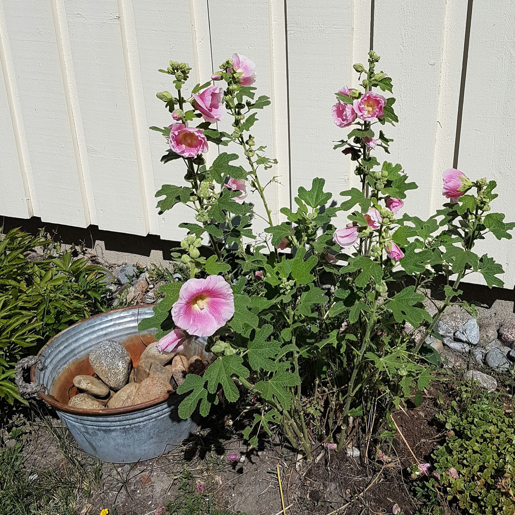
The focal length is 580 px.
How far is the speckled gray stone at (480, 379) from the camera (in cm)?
278.9
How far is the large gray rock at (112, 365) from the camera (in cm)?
276.2
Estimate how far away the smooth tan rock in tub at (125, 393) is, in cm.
267.6
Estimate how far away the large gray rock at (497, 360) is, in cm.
293.0
